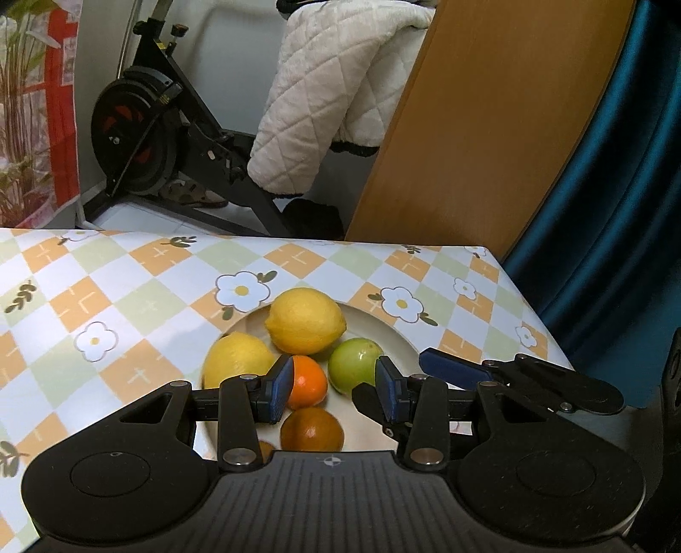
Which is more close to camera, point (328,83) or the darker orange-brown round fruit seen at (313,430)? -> The darker orange-brown round fruit seen at (313,430), I think.
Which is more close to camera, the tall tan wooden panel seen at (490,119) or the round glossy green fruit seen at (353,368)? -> The round glossy green fruit, I think.
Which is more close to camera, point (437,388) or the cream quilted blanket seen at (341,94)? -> Point (437,388), I think.
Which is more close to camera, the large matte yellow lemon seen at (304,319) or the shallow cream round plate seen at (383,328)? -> The large matte yellow lemon, I think.
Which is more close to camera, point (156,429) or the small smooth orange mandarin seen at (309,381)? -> Point (156,429), I think.
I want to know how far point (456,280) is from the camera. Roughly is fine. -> Around 440 mm.
